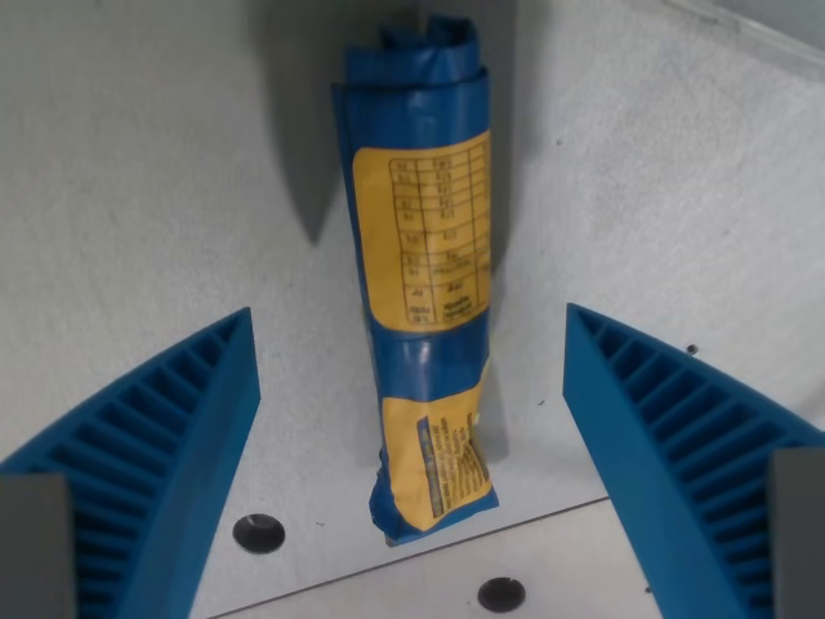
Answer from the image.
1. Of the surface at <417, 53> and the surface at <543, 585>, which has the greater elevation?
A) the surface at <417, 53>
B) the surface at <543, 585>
A
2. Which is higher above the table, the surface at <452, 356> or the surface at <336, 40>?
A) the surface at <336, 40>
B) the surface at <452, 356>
B
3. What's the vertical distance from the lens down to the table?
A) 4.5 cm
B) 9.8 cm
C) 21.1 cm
C
